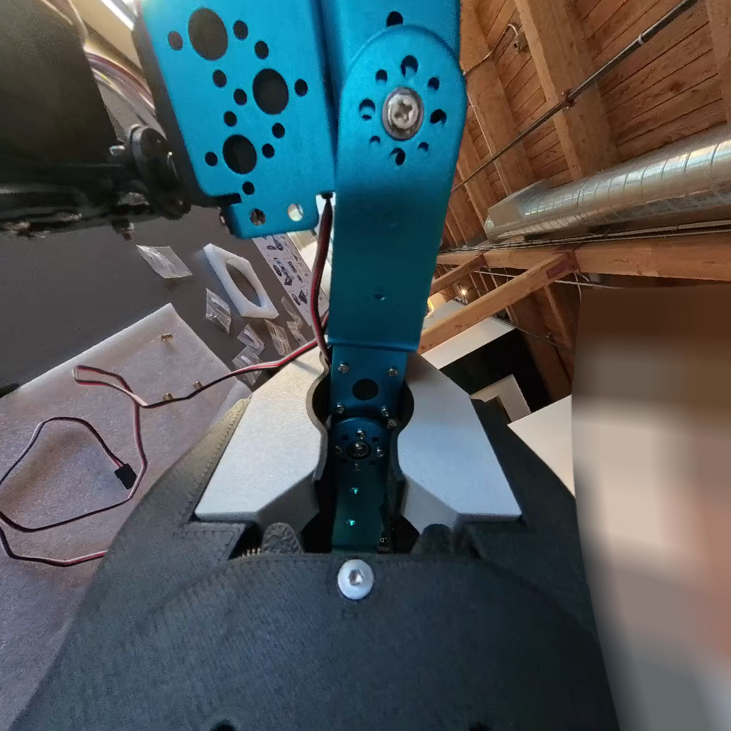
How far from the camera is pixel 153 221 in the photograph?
37.7 centimetres

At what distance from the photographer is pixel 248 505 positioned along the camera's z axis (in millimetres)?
65

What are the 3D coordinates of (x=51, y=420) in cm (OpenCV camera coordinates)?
(-18.0, 3.1, 17.6)

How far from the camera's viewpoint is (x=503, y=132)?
11.497ft

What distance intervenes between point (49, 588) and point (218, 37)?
0.722 feet

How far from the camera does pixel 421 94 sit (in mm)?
60

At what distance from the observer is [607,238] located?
2516 mm

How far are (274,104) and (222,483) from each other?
8.5 centimetres

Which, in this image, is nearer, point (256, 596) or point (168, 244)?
point (256, 596)

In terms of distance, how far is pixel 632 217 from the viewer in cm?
192.5

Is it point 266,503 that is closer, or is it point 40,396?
point 266,503

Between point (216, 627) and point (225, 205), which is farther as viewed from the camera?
point (225, 205)

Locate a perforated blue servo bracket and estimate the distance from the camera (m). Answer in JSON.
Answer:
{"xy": [241, 107], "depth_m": 0.066}

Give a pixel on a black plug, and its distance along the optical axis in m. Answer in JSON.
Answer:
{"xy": [125, 476], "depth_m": 0.196}

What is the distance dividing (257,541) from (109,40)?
4.952 metres

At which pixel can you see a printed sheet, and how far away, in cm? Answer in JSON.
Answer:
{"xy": [291, 273], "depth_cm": 81.9}

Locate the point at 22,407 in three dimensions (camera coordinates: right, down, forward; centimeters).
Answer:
(-18.7, 2.3, 16.8)

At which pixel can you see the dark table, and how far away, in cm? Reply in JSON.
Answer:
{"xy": [79, 276], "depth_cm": 24.2}

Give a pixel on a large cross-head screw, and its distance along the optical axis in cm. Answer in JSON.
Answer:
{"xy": [403, 112], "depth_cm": 6.2}

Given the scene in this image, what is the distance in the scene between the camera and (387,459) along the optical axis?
102 millimetres

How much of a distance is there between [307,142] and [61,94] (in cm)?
5.1

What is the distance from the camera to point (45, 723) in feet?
0.131

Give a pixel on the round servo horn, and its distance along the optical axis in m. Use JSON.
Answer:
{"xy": [358, 449], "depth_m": 0.100}
